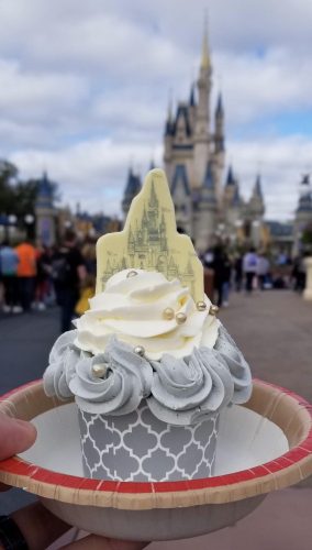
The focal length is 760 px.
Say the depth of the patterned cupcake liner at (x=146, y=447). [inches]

Depth: 12.8 in.

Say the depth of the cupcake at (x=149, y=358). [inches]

Depth: 12.8 in.

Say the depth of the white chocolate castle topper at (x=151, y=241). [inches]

Depth: 14.6 in.

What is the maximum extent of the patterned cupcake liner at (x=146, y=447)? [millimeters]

That's around 57 mm.

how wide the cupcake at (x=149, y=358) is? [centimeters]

Probably around 8.4 cm.

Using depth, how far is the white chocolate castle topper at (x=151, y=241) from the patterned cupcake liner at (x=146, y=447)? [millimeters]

100 mm or so.

